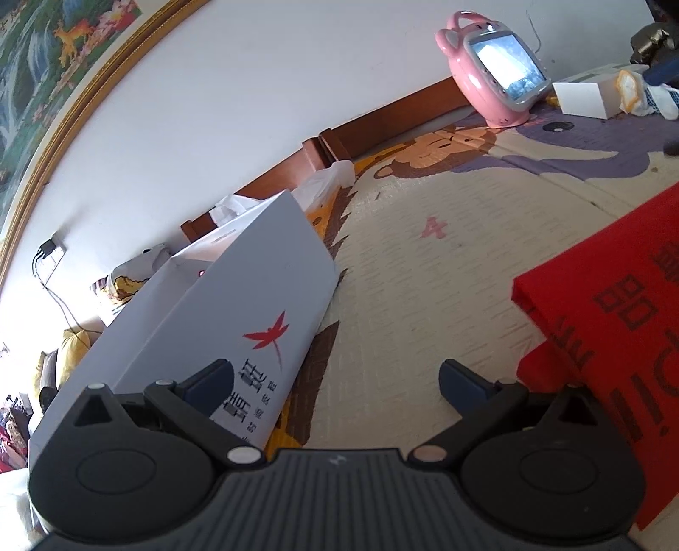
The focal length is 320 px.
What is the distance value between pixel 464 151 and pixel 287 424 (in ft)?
1.364

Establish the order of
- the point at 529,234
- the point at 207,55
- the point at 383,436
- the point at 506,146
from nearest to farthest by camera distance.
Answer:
the point at 383,436, the point at 529,234, the point at 506,146, the point at 207,55

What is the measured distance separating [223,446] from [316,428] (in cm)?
11.6

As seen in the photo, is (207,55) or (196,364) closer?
(196,364)

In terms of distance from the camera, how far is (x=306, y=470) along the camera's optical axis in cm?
5.5

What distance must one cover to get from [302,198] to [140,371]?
0.394 m

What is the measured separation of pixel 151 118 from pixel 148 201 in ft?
0.764

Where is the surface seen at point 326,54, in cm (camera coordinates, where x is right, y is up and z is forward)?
(-2.2, 51.7, 56.2)

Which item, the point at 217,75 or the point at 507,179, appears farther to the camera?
the point at 217,75

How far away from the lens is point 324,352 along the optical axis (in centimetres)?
22.1

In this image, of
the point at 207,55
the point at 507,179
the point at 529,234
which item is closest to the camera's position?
the point at 529,234

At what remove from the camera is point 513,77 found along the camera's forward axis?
14.65 inches

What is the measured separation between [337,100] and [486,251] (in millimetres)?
578

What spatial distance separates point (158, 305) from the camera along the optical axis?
31.7cm

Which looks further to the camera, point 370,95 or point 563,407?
point 370,95

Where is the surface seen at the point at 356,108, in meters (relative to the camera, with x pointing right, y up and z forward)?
(0.044, 0.405, 0.630)

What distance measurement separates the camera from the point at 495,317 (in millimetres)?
163

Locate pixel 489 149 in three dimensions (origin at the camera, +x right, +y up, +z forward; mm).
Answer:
(205, 187, 363)

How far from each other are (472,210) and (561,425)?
0.240 meters

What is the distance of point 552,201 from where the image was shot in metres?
0.211

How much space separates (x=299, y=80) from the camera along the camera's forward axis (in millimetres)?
595

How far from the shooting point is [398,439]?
5.43 inches

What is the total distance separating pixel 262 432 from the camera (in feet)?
0.559
